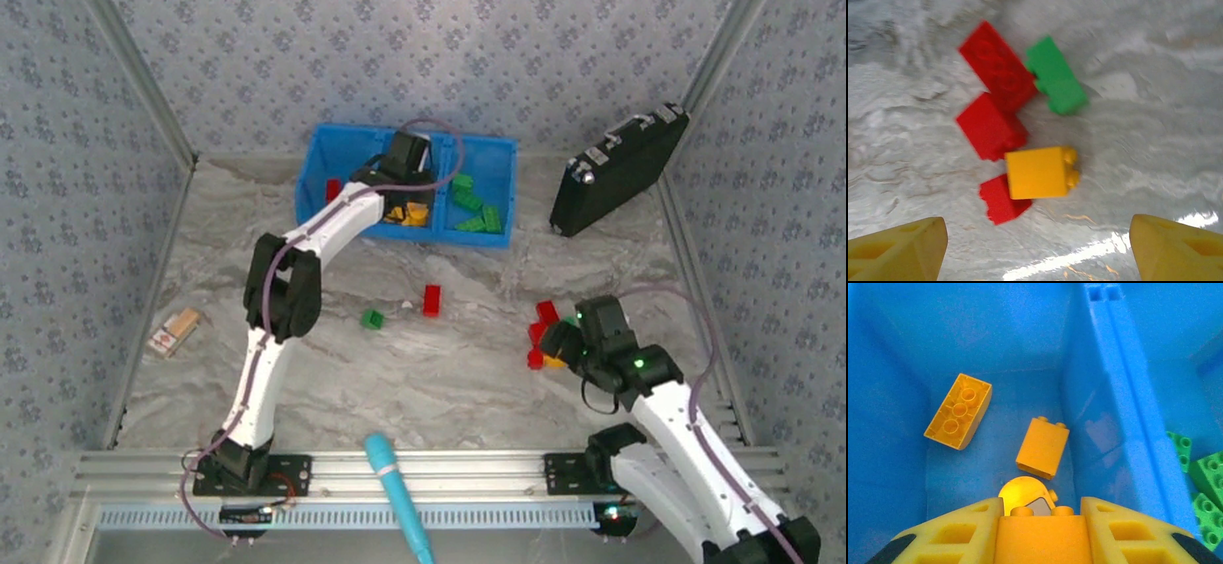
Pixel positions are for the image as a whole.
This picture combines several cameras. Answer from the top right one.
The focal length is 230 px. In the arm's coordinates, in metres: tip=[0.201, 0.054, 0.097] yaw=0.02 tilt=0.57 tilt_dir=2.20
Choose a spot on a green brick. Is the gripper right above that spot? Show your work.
Green brick: at (1054, 75)
Going straight down, the gripper lands at: (1076, 190)
Error right in the image: about -0.006 m
Error up in the image: about 0.077 m
Image right, in the arm's axes = (cos(yaw), sin(yaw)) = (cos(0.02), sin(0.02)) = (1.000, 0.020)
Image up, in the arm's axes = (-sin(yaw), cos(yaw)) = (-0.020, 1.000)
Move = error right * image right + error up * image up = -0.006 * (1.000, 0.020) + 0.077 * (-0.020, 1.000) = (-0.008, 0.077) m
Goal = tip + move = (0.201, 0.054) + (-0.008, 0.077) = (0.193, 0.131) m
Length of the move = sqrt((-0.008)^2 + 0.077^2) = 0.077 m
Lined up (within 0.02 m)? 0.077 >= 0.02, so no
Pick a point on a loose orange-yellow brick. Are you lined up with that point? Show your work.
Loose orange-yellow brick: at (1041, 172)
Going straight down, the gripper lands at: (1076, 190)
Error right in the image: about -0.016 m
Error up in the image: about 0.016 m
Image right, in the arm's axes = (cos(yaw), sin(yaw)) = (cos(0.02), sin(0.02)) = (1.000, 0.020)
Image up, in the arm's axes = (-sin(yaw), cos(yaw)) = (-0.020, 1.000)
Move = error right * image right + error up * image up = -0.016 * (1.000, 0.020) + 0.016 * (-0.020, 1.000) = (-0.016, 0.016) m
Goal = tip + move = (0.201, 0.054) + (-0.016, 0.016) = (0.185, 0.070) m
Length of the move = sqrt((-0.016)^2 + 0.016^2) = 0.023 m
Lined up (within 0.02 m)? 0.023 >= 0.02, so no
